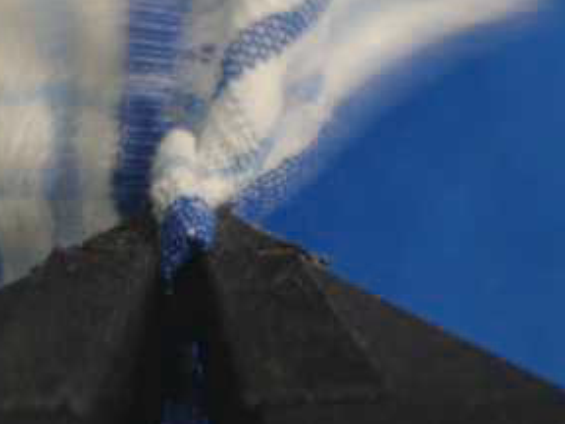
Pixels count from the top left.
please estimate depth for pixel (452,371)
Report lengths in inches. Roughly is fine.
4 inches
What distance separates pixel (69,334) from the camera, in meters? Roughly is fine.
0.11 meters
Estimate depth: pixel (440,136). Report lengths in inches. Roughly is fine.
10 inches
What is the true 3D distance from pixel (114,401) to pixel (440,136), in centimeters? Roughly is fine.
16 centimeters
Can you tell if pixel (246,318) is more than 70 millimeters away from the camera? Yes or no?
yes
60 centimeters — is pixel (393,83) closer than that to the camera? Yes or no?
yes
